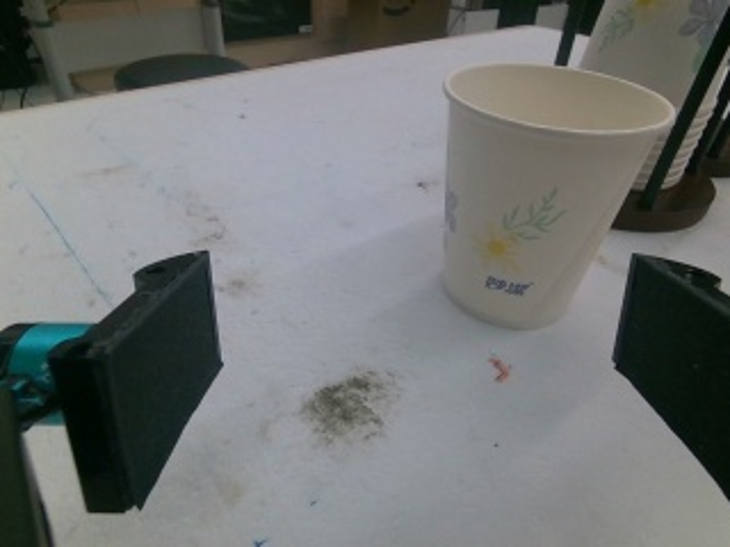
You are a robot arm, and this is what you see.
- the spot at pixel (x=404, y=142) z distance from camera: 0.333 m.
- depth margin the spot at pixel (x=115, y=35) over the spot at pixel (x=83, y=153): 1.415 m.
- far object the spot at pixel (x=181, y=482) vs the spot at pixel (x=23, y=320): The spot at pixel (x=23, y=320).
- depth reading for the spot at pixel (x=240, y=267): 0.212 m.
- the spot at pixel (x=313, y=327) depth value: 0.184 m.
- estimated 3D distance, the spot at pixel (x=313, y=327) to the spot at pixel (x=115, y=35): 1.947 m.
